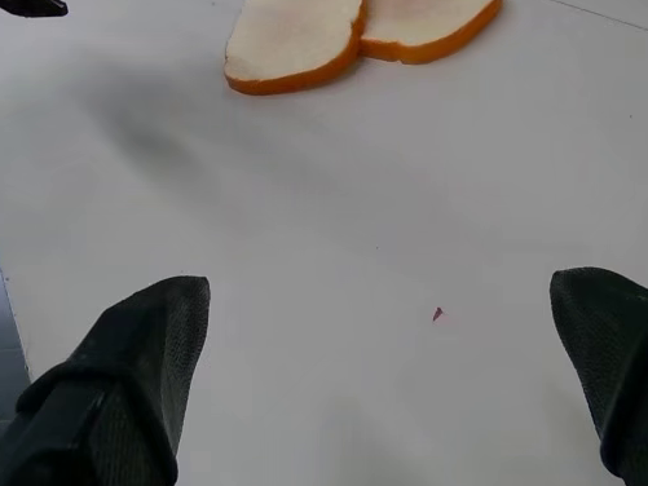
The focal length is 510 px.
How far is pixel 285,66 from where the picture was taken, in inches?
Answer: about 13.5 inches
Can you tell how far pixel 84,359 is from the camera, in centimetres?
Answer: about 6.5 centimetres
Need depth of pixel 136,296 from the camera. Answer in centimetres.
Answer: about 8.5 centimetres
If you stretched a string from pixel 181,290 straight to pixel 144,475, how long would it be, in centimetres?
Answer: about 3.1 centimetres
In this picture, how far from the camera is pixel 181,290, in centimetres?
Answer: about 9.0 centimetres
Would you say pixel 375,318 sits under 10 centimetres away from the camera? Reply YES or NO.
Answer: NO
